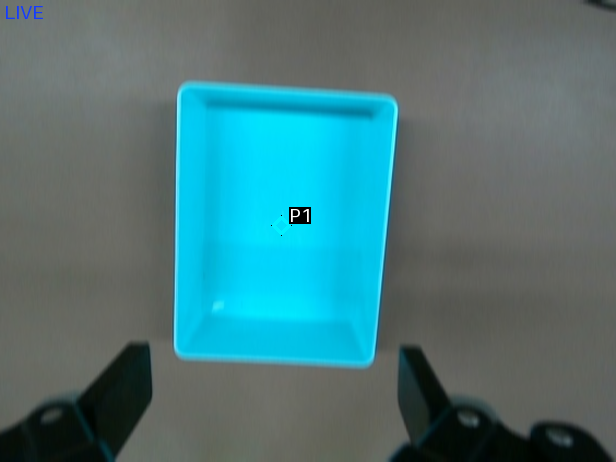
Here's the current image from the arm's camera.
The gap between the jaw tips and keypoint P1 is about 0.399m.
